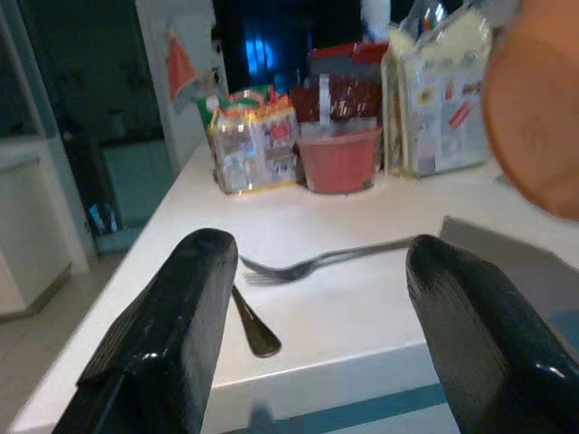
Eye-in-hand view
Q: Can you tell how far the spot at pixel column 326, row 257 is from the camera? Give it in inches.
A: 13.4 inches or so.
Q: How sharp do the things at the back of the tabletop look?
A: Soft and slightly blurry.
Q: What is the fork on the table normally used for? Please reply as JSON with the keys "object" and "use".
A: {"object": "fork", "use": "picking up and eating food"}
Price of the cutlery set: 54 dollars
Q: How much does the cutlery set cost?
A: The cutlery set costs 54 dollars.
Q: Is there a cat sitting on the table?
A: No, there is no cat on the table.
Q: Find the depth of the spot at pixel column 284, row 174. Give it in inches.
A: Its depth is about 24.3 inches.
